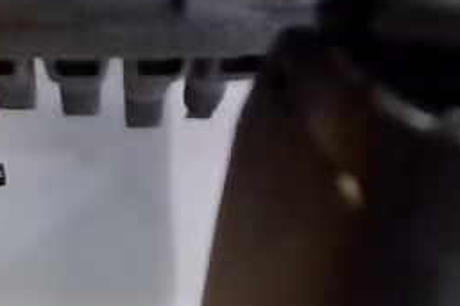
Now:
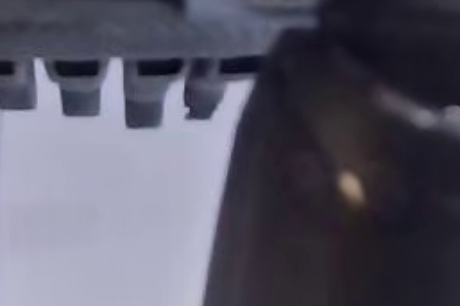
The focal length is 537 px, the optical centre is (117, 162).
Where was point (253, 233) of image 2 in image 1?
on the gripper
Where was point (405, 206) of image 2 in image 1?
on the gripper
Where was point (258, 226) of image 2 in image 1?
on the gripper
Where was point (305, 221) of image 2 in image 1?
on the gripper
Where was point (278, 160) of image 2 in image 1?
on the gripper
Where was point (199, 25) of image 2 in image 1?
on the gripper
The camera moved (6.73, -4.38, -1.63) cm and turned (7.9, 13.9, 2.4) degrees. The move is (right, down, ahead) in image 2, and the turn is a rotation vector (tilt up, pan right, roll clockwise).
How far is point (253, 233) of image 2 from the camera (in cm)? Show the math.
Same point in image 1: it moves with the camera, so can't triangulate
Depth by eye ≈ 6.1 cm
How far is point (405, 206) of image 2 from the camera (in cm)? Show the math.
Same point in image 1: it moves with the camera, so can't triangulate
Depth by eye ≈ 4.7 cm
